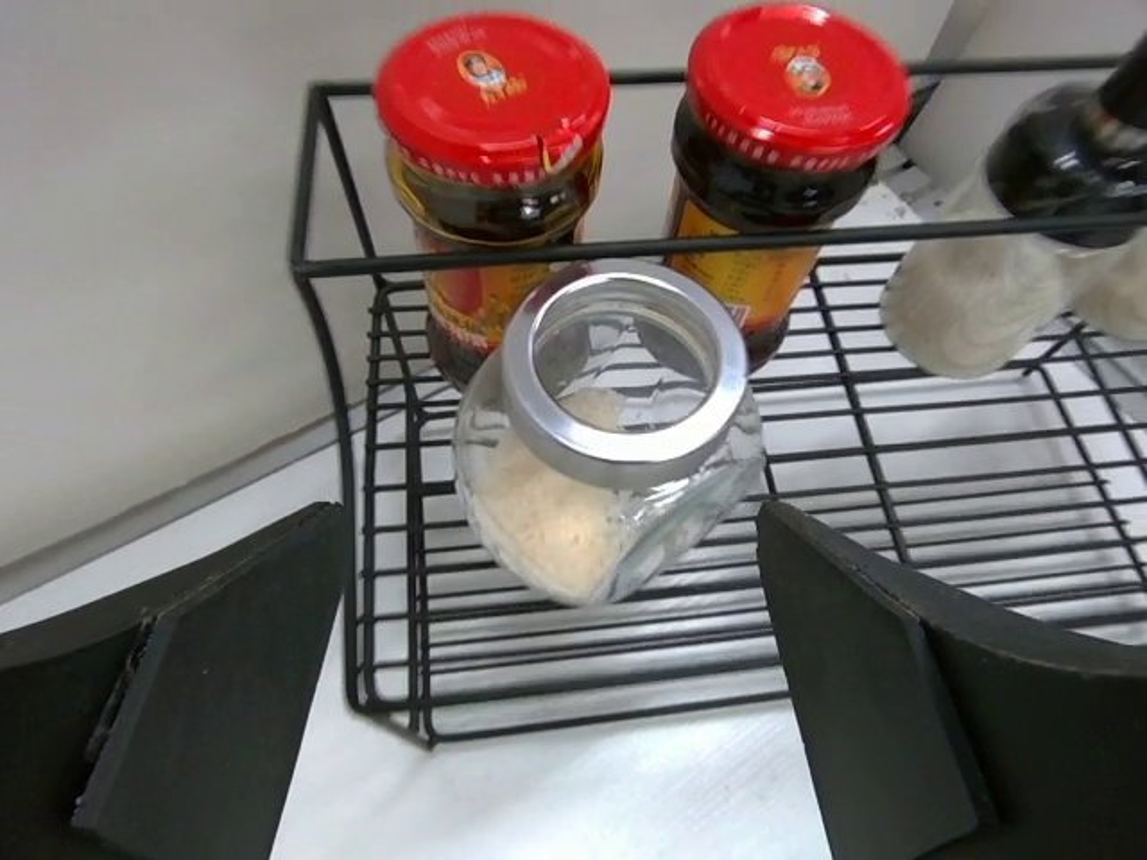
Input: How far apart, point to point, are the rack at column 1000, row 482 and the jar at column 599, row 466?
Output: 385 mm
